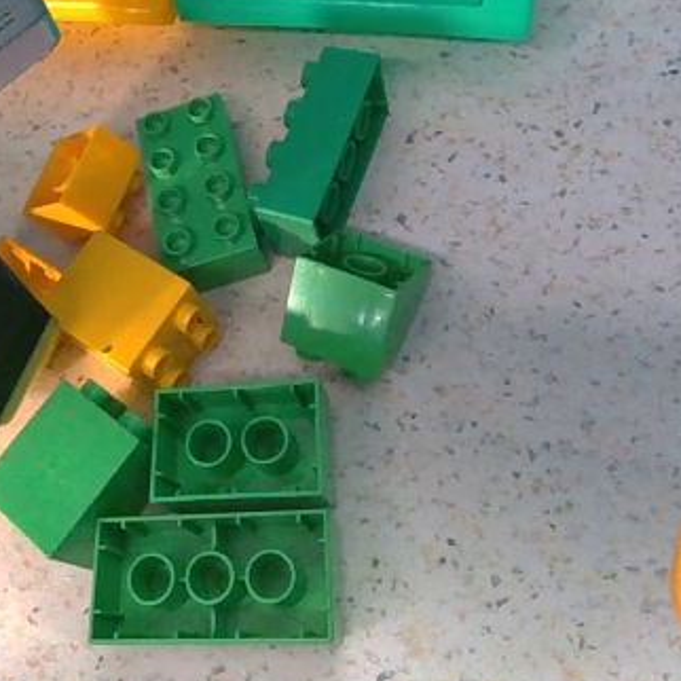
[request] A tool is carried from the green brick @ 72,470 straight over to the green lego @ 176,576. Does it head left or right in the picture?
[reply] right
[request] Suppose the green brick @ 72,470 and the green lego @ 176,576 swapped positions. From the camera's view, which side of the green lego @ 176,576 would the green brick @ 72,470 sit on, right or left?
[reply] right
